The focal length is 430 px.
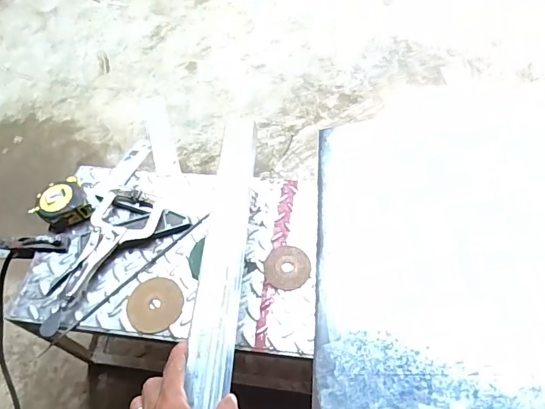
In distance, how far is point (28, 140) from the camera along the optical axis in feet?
4.229

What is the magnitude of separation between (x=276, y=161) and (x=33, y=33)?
3.819 feet

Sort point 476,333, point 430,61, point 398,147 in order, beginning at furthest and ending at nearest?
1. point 430,61
2. point 398,147
3. point 476,333

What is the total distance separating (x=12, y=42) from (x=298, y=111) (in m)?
1.134

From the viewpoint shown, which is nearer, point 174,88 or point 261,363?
point 261,363

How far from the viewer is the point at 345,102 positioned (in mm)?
1269

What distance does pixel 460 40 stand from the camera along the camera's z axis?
137.2 cm

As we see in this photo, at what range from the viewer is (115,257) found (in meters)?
0.700

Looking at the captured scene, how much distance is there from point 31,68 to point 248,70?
2.573ft

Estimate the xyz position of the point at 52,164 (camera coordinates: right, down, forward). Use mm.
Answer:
(-619, -114, 1214)

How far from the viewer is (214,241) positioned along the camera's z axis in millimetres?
569

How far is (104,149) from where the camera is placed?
1230mm

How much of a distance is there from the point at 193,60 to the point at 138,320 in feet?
3.323

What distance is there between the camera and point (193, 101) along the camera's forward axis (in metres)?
1.327

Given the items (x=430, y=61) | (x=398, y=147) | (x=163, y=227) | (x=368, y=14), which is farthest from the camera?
(x=368, y=14)

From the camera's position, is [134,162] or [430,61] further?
[430,61]

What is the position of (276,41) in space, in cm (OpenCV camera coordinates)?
(1.3, -54.4, 144.0)

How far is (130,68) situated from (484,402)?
4.387 feet

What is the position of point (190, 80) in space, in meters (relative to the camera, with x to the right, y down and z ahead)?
(-0.263, -0.394, 1.374)

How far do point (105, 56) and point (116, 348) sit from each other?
98.2cm

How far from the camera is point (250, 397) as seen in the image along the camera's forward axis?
2.707 ft

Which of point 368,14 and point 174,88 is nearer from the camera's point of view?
point 174,88

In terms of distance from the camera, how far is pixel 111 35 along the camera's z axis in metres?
1.545
